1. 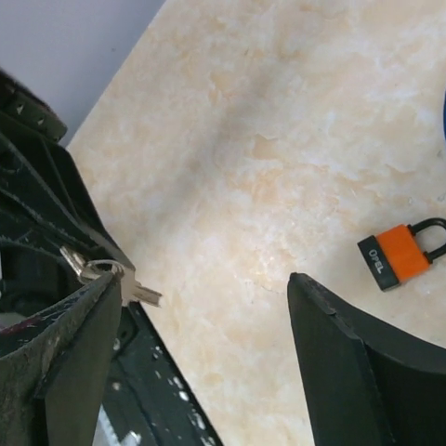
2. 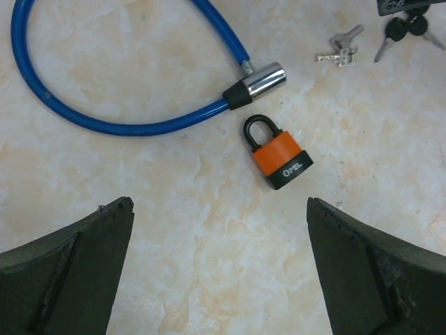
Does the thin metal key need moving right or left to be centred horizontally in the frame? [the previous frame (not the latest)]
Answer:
Right
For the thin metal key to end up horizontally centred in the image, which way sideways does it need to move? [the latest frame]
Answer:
Left
